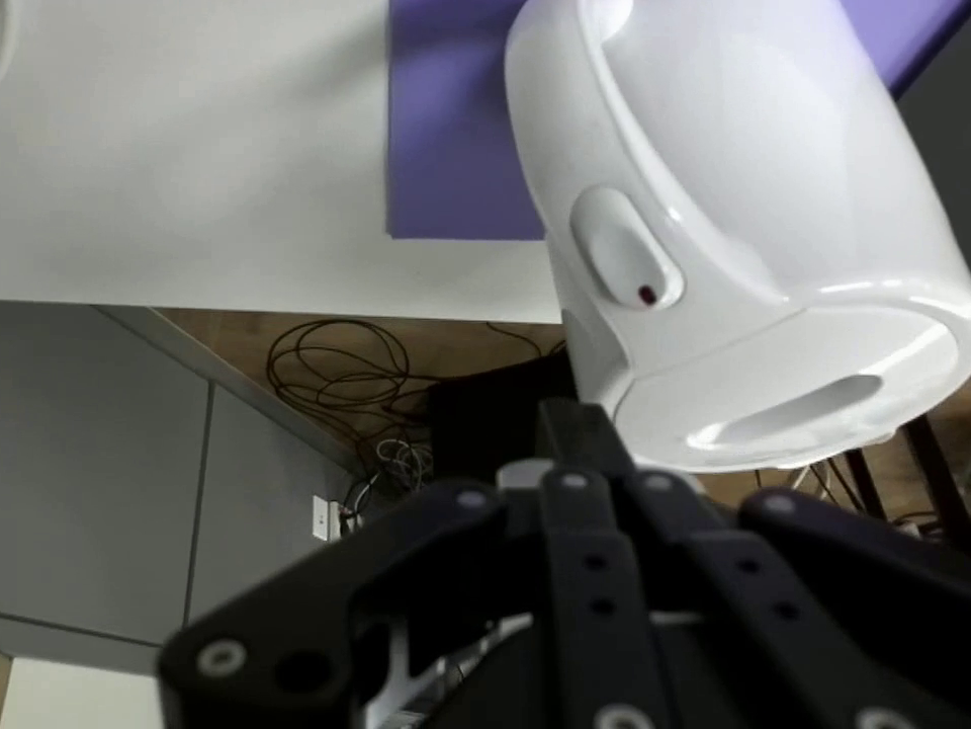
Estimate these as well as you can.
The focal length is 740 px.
**If a person looks straight into the lens, is the switch on their right side relative to the kettle?**
yes

**Suppose the robot spins its wrist half a turn around the camera's viewing axis. Would the switch then appear left or right of the kettle?**
right

